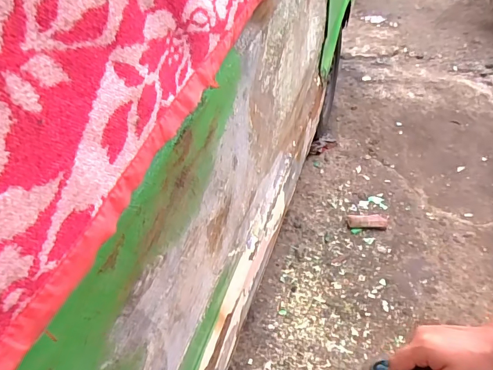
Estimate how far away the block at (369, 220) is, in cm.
151.8
